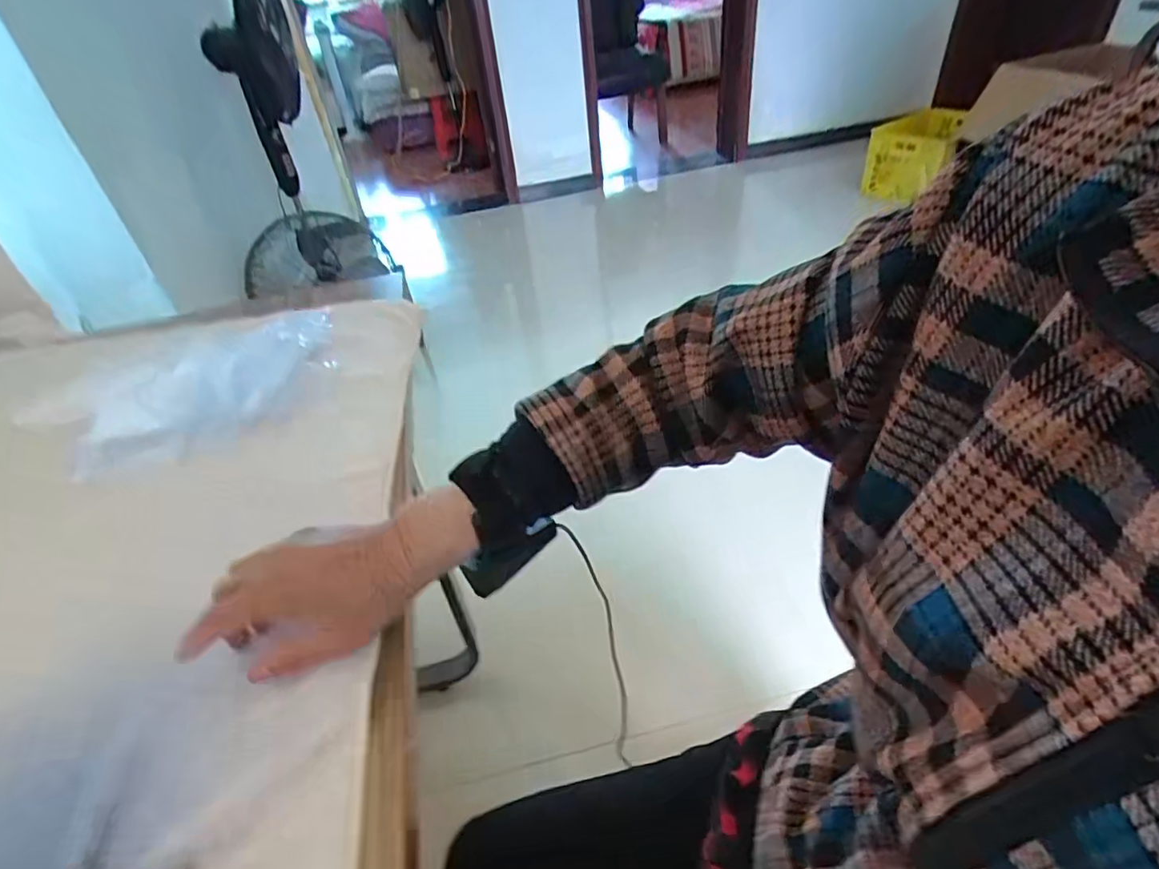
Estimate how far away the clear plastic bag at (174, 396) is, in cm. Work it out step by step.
Opposite edges: (18, 422), (332, 322)
Real size ≈ 34.4 cm
Size in pixels = sqrt((332 - 18)^2 + (422 - 322)^2) = 330 px
Focal length ≈ 580 px
Depth = focal length * real size / size in pixels = 580 * 34.4 / 330 = 60.5 cm
